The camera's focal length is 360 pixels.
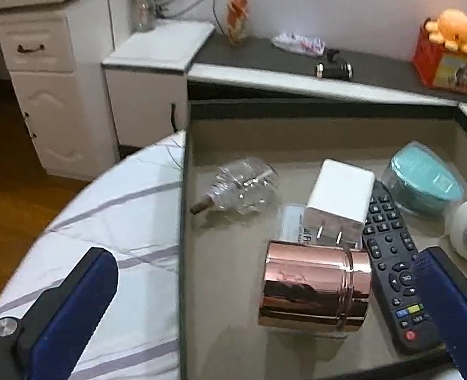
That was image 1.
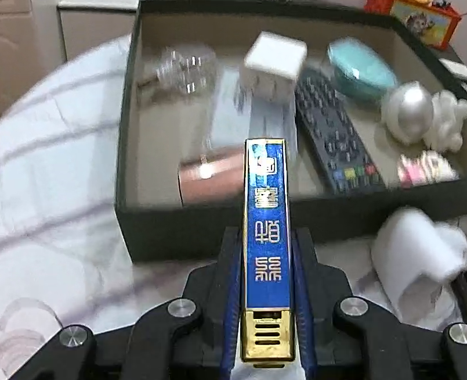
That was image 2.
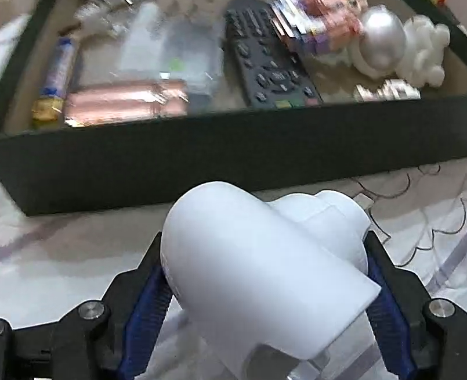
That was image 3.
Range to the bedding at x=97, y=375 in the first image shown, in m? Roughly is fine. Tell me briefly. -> Roughly 0.19m from the viewpoint.
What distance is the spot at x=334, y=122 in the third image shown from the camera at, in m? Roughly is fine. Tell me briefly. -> Estimated at 0.14m.
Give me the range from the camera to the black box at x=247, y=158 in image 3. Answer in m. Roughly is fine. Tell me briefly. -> It's about 0.15m away.
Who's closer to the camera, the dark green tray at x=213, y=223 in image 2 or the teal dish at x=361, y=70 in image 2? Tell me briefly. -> The dark green tray is nearer the lens.
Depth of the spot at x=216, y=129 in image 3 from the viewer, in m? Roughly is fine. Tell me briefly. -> Approximately 0.13m.
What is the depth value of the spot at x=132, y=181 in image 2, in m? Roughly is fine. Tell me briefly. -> It's about 0.21m away.
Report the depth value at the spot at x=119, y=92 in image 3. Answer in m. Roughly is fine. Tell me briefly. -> 0.15m or so.
